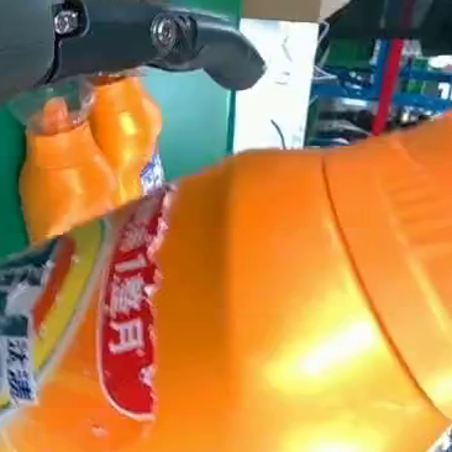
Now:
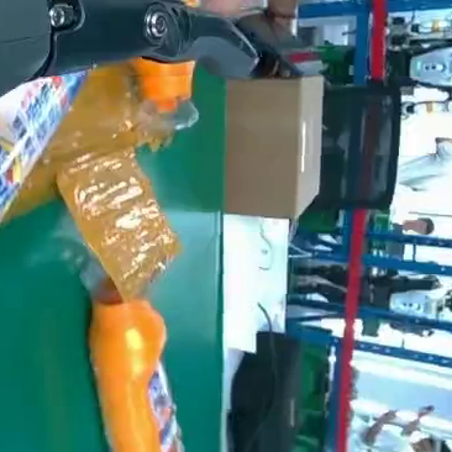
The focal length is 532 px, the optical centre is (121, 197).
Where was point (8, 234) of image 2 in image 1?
out of view
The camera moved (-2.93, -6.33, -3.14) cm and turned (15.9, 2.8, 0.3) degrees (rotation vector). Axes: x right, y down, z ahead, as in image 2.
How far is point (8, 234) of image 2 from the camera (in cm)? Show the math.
In image 1: out of view, so can't triangulate
Estimated depth ≈ 39.2 cm
